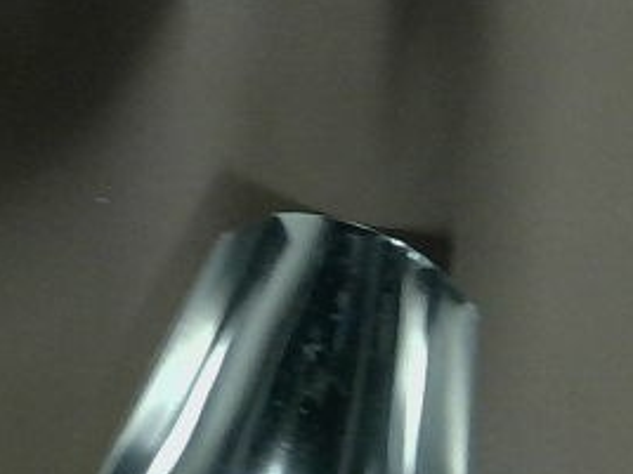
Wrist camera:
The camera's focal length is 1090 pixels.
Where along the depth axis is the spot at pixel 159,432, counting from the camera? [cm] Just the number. 29.6
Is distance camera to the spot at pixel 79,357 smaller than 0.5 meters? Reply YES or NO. YES
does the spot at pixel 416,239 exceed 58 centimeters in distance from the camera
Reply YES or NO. NO
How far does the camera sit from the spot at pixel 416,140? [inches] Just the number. 12.4
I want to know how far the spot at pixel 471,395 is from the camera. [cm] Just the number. 31.4
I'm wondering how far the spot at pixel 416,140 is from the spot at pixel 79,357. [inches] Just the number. 4.5
